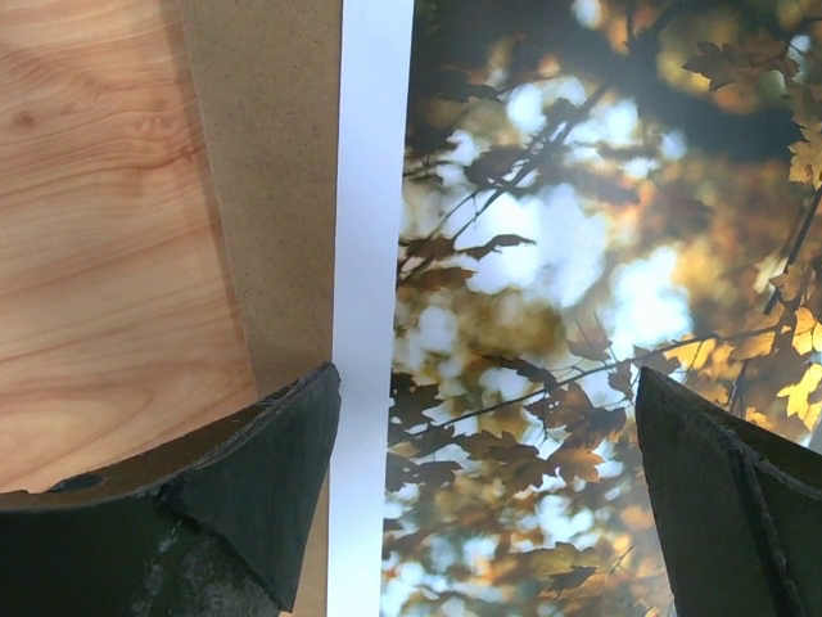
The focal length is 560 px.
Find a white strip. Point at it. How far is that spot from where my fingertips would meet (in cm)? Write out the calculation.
Where the fingertips would meet: pixel (486, 379), depth ≈ 14.9 cm
White strip: pixel (378, 28), depth ≈ 13.0 cm
Forward = object depth − fingertip depth = 13.0 − 14.9 = -1.9 cm
Right of the fingertips ≈ -2.5 cm
Down from the fingertips ≈ -8.4 cm
Straight-line distance = √(forward² + right² + down²) = √((-1.9)² + (-2.5)² + (-8.4)²) = 9.0 cm
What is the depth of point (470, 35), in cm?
13.5
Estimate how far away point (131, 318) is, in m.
0.140
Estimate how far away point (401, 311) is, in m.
0.149
